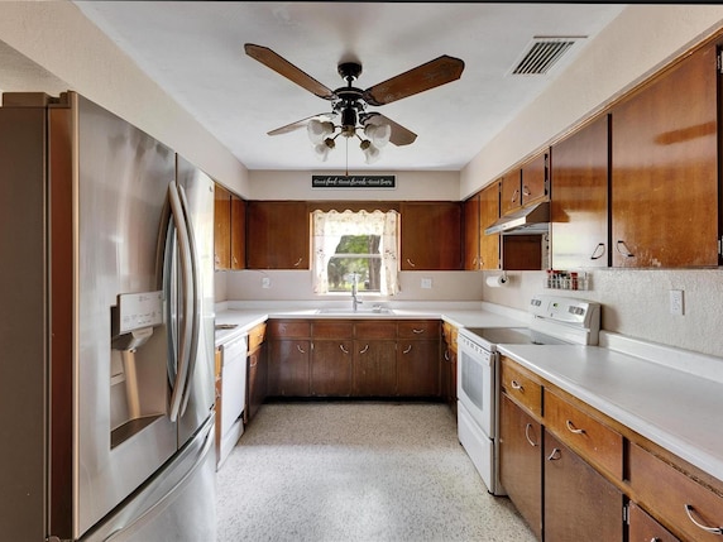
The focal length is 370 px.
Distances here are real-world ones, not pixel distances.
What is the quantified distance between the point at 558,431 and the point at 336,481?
4.37ft

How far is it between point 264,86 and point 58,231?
60.3 inches

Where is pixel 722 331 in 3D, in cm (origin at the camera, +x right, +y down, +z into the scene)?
(136, 23, 140)

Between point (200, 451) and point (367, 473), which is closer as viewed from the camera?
point (200, 451)

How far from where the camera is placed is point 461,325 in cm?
283

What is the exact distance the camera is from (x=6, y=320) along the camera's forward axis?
32.0 inches

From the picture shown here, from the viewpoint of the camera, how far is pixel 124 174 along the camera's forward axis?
96 cm

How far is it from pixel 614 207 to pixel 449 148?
1.81 m

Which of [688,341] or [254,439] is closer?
[688,341]

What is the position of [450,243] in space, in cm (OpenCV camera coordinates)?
(94, -29, 389)

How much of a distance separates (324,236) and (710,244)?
3.25 m

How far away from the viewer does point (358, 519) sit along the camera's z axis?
1891 millimetres

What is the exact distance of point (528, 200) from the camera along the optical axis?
92.2 inches

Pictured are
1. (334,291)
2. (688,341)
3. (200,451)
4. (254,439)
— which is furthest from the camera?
(334,291)

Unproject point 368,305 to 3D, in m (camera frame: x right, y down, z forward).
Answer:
(0.07, 0.37, 3.99)

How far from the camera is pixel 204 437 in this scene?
1.36 metres

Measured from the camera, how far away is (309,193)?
388 cm

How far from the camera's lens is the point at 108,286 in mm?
902

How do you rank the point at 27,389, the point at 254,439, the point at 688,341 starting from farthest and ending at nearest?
the point at 254,439, the point at 688,341, the point at 27,389

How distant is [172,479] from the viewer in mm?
1121

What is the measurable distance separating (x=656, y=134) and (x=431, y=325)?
2416 mm

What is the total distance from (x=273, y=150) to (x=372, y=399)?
8.09 feet

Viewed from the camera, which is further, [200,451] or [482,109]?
[482,109]
